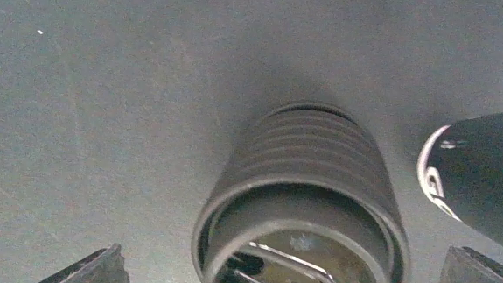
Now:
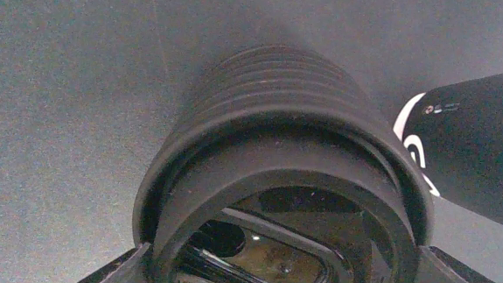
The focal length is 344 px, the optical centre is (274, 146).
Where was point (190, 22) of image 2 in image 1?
[237, 89]
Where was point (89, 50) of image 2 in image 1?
[166, 119]
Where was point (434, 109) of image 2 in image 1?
[449, 145]
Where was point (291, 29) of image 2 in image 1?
[319, 83]
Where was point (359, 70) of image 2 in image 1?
[384, 110]
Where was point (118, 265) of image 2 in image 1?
on the gripper
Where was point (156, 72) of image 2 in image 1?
[214, 130]
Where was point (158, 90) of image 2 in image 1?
[216, 144]
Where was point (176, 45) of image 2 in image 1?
[227, 108]
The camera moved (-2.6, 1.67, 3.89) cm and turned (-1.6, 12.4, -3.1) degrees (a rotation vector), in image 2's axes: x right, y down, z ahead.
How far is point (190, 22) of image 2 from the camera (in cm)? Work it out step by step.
Match in image 1: (237, 89)
Lens distortion: small
Corrected for the turn = (237, 89) rotated by (1.6, -12.4, 3.1) degrees = (162, 72)
Parallax in y = 72 − 22 = 50 px
Pixels from centre = 72 − 146 = -74 px
Depth = (focal length × move down − pixels from centre × move ahead) / parallax = (344 × 1.67 − (-74) × 3.89) / 50 = (574.48 − (-287.86)) / 50 = 862.34 / 50 = 17.2 cm
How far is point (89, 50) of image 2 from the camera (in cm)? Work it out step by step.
Match in image 1: (166, 119)
Lens distortion: small
Corrected for the turn = (166, 119) rotated by (1.6, -12.4, 3.1) degrees = (78, 98)
Parallax in y = 98 − 50 = 48 px
Pixels from centre = 98 − 146 = -48 px
Depth = (focal length × move down − pixels from centre × move ahead) / parallax = (344 × 1.67 − (-48) × 3.89) / 48 = (574.48 − (-186.72)) / 48 = 761.2 / 48 = 15.9 cm
